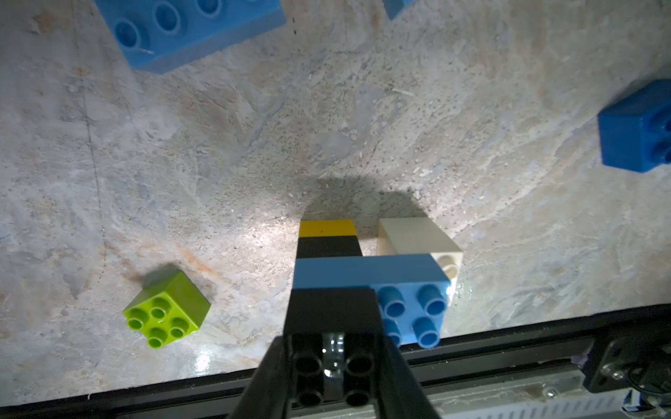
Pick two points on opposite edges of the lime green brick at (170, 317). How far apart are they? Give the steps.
Actual size ~ 3.7 cm
Edges: (145, 287), (185, 335)
Size in pixels = sqrt((185 - 145)**2 + (335 - 287)**2) = 62 px
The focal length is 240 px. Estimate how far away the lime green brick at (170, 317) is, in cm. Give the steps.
Distance = focal length * actual size / size in pixels = 240 * 3.7 / 62 = 14.3 cm
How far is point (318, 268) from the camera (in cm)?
9.5
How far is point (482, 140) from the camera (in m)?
0.130
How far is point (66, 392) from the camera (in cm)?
18.4
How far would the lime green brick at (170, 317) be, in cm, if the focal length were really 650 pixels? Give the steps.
Distance = focal length * actual size / size in pixels = 650 * 3.7 / 62 = 38.8 cm
